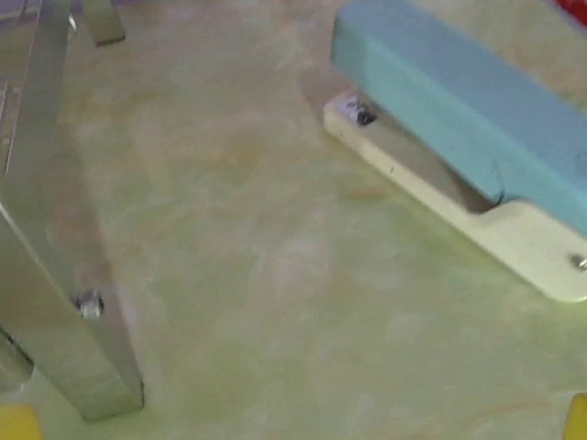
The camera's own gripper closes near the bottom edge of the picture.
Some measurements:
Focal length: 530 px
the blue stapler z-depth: 7.5 in
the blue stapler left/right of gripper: right
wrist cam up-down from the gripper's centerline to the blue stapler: 0.4 in up
